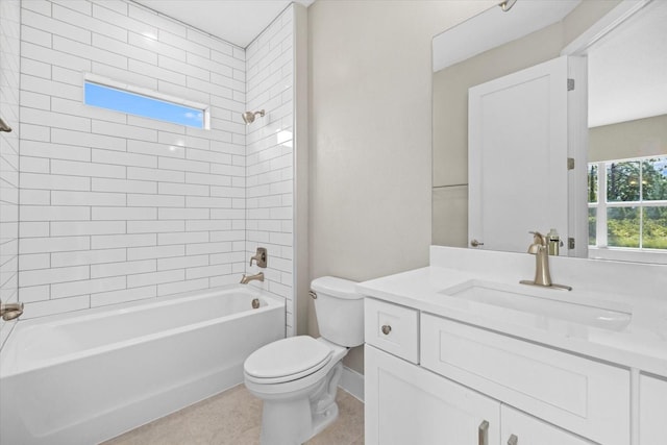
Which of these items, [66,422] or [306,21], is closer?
[66,422]

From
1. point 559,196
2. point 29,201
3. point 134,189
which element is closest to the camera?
point 559,196

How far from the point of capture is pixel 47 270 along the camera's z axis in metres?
1.96

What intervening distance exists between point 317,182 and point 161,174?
1291 millimetres

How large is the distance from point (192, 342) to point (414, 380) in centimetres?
150

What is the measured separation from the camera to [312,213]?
2307 mm

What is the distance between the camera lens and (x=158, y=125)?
7.84 ft

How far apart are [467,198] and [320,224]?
1.11 metres

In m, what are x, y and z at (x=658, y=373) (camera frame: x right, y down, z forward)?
(0.59, 0.27, 0.54)

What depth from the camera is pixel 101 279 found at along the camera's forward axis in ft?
7.08

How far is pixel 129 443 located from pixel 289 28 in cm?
285

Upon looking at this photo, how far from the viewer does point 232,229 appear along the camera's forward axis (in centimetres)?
282

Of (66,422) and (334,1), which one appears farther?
(334,1)

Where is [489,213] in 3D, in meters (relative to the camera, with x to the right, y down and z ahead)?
(0.69, -0.04, 1.32)

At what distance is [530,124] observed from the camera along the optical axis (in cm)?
118

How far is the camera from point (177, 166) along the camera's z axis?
250 cm

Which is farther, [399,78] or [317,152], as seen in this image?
[317,152]

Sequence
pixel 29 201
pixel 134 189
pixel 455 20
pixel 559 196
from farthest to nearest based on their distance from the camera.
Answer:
pixel 134 189, pixel 29 201, pixel 455 20, pixel 559 196

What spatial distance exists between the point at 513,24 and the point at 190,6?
2.29 m

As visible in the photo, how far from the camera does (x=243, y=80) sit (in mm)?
2891

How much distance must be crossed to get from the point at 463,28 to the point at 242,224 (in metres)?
2.30

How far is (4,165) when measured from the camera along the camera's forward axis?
5.04 feet

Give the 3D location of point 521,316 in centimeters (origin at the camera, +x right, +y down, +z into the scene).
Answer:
(49, 25, 78)
